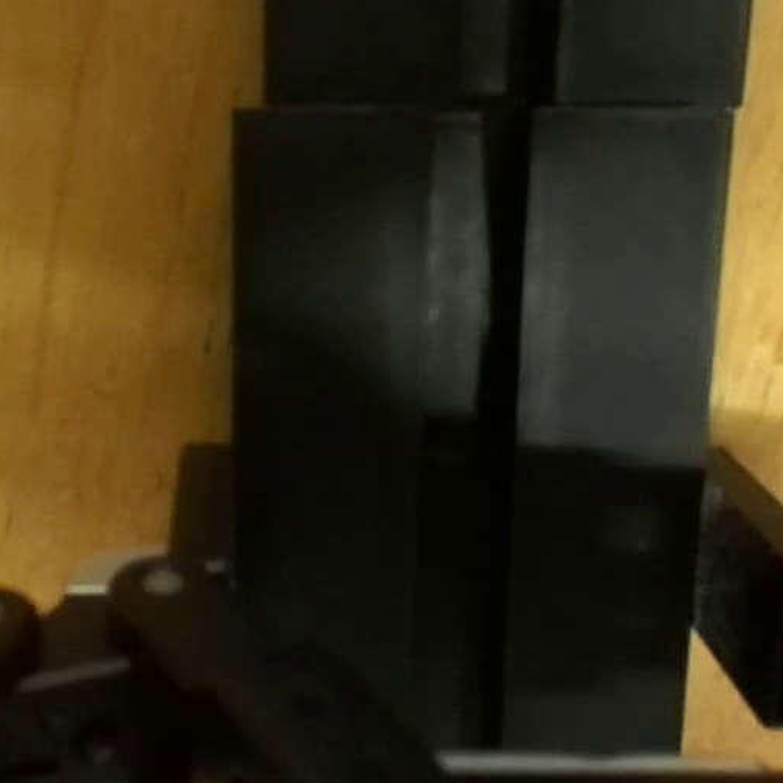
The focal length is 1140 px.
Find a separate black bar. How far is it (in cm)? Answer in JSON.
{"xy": [624, 230], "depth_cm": 13.8}
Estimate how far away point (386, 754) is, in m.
0.088
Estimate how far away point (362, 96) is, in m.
0.141
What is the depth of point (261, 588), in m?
0.147
